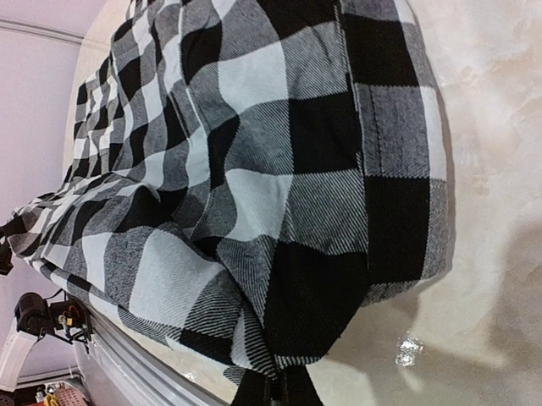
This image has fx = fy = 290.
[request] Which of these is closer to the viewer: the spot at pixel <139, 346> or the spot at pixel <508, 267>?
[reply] spot at pixel <508, 267>
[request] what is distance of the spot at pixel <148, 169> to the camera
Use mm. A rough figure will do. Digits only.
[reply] 252
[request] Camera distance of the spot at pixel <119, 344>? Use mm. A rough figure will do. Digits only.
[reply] 354
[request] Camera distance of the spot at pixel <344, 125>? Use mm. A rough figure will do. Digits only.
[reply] 128
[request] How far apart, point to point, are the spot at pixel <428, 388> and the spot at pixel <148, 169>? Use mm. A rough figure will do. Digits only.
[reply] 271
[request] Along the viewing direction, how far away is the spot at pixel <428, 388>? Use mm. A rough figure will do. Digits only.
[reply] 110
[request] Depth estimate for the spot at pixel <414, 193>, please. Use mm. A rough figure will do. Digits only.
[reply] 104
